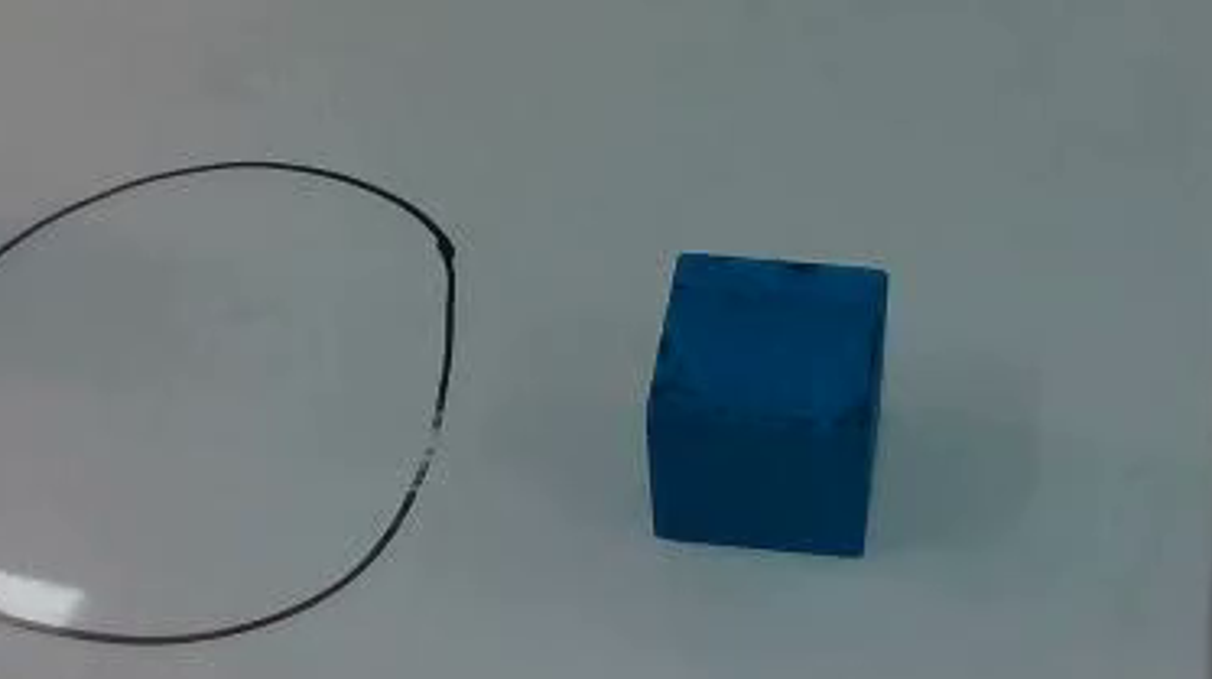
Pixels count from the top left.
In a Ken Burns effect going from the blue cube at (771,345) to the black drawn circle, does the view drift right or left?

left

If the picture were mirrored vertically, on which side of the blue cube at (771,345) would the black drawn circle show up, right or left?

left

